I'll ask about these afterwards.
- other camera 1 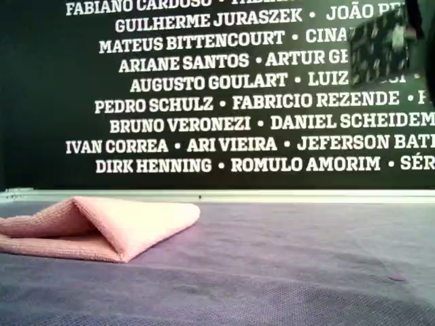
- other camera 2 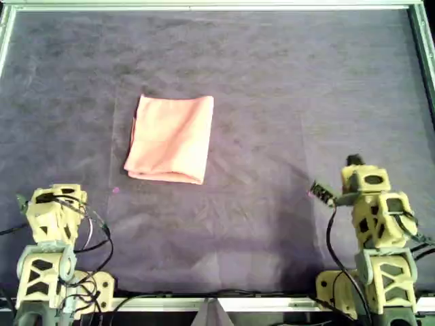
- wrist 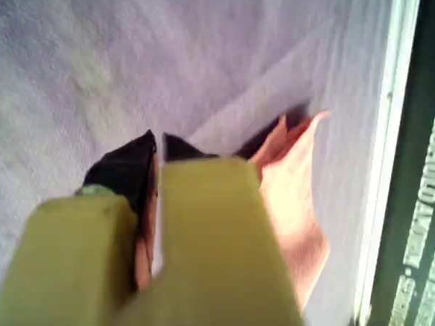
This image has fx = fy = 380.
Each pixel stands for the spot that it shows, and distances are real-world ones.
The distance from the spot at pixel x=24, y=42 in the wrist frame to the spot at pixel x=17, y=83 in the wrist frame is 1.1 centimetres.
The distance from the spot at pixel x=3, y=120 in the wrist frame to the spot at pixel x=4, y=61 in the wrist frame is 1.5 centimetres.
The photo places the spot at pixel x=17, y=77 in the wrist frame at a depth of 9.5 centimetres.
